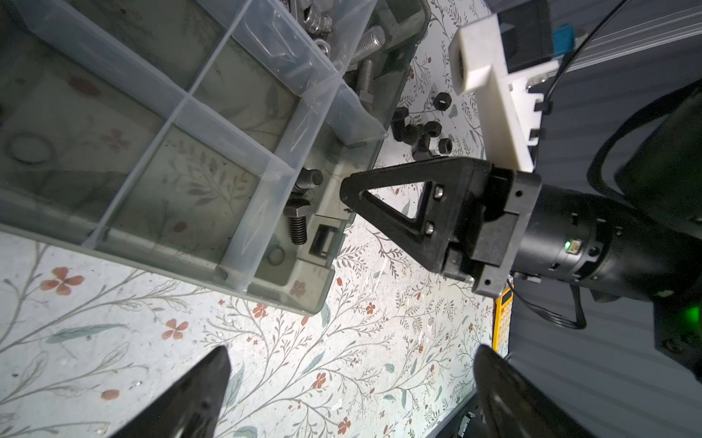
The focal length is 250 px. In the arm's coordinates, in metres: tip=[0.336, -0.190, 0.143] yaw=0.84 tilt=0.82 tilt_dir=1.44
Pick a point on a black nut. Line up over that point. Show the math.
Black nut: pixel (442, 101)
Where the gripper would land: (263, 302)
Offset right in the picture ≈ 0.273 m
Offset up in the picture ≈ 0.196 m
Picture right, in the arm's axes = (cos(yaw), sin(yaw)) = (cos(0.84), sin(0.84)) = (0.667, 0.745)
Picture up, in the arm's axes = (-sin(yaw), cos(yaw)) = (-0.745, 0.667)
Move = offset right * picture right + offset up * picture up = 0.273 * (0.667, 0.745) + 0.196 * (-0.745, 0.667) = (0.036, 0.334) m
Goal = tip + move = (0.336, -0.190) + (0.036, 0.334) = (0.372, 0.144) m
Distance to move = sqrt(0.036^2 + 0.334^2) = 0.336 m
Lined up before moving (within 0.02 m)? 0.336 >= 0.02, so no
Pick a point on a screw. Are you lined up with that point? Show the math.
Screw: pixel (298, 208)
Where the gripper would land: (263, 302)
Offset right in the picture ≈ 0.038 m
Offset up in the picture ≈ 0.054 m
Picture right, in the arm's axes = (cos(yaw), sin(yaw)) = (cos(0.84), sin(0.84)) = (0.667, 0.745)
Picture up, in the arm's axes = (-sin(yaw), cos(yaw)) = (-0.745, 0.667)
Move = offset right * picture right + offset up * picture up = 0.038 * (0.667, 0.745) + 0.054 * (-0.745, 0.667) = (-0.015, 0.064) m
Goal = tip + move = (0.336, -0.190) + (-0.015, 0.064) = (0.321, -0.126) m
Distance to move = sqrt((-0.015)^2 + 0.064^2) = 0.066 m
Lined up (within 0.02 m)? 0.066 >= 0.02, so no
